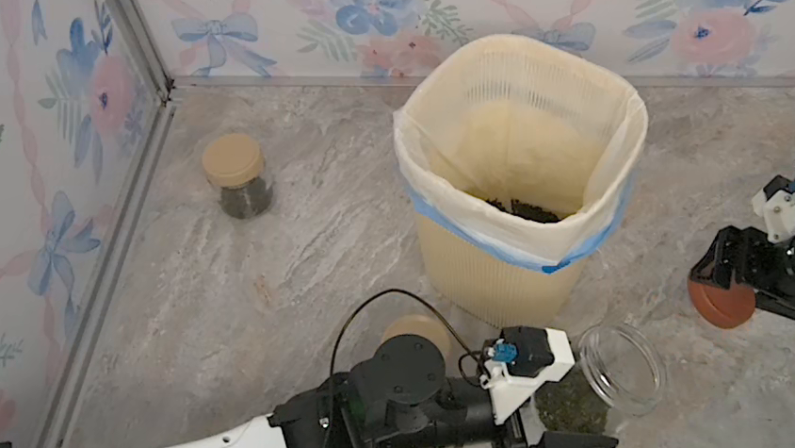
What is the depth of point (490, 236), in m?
0.743
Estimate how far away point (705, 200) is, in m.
1.083
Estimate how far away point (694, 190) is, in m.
1.101
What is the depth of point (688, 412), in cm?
87.6
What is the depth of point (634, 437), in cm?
85.8
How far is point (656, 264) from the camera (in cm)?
101.5
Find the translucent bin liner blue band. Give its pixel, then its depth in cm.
(522, 159), 99.7 cm
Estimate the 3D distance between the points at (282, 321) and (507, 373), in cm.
49.1
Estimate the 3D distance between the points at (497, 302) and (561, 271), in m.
0.252
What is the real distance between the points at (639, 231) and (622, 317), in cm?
14.4
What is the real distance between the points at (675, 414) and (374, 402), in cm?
50.9
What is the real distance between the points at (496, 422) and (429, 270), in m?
0.402
